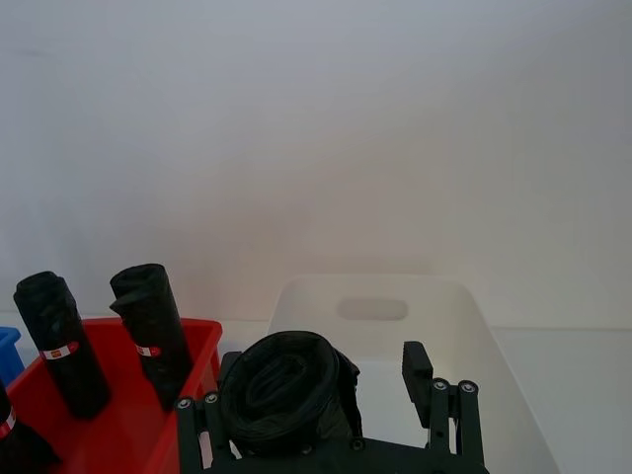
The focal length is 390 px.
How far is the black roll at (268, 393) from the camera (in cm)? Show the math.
Physical size ≈ 4.7 cm
Edge pixels: (221, 396), (355, 390)
Size in the image = √((355 − 221)² + (396 − 390)²) = 134 px
Distance from the camera = focal length × physical size ÷ size in the image = 390 × 4.7 ÷ 134 = 13.7 cm
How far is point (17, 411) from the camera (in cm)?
35.6
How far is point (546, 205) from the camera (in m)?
0.42
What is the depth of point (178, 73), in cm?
40.1
